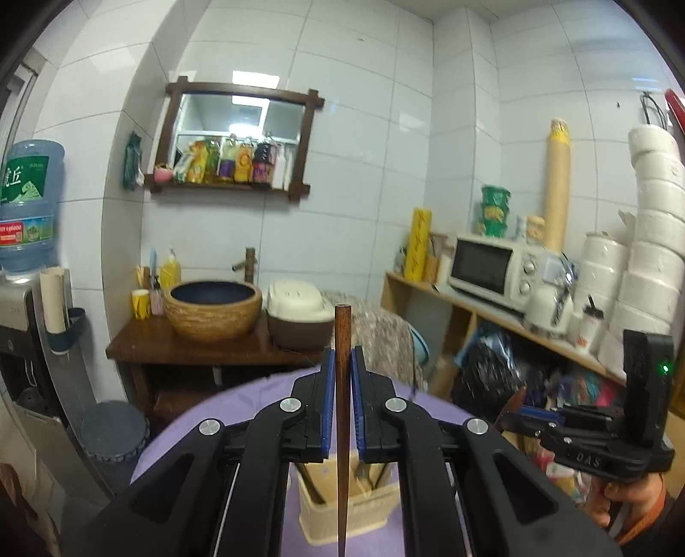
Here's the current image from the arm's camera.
Is it more than 500 millimeters from the camera to the point at (296, 224)? Reply YES or NO.
=> YES
i need the depth for the point at (495, 104)
A rough figure will do.
=> 1055 millimeters
How far away from the viewer does the point at (566, 235) sit? A rough figure will do.
=> 873 millimeters
The point at (384, 248) is how far from the point at (495, 104)? A rough figure will do.
=> 1137 millimeters
I'd like the distance from the camera to the point at (188, 268). A rough figure will do.
=> 1052 millimeters
From where this photo was taken, how far away is the point at (326, 165)? A rough figure will do.
=> 1185 millimeters
Find the distance between the point at (384, 248) and the camera. A rough figure will do.
=> 1430 millimeters
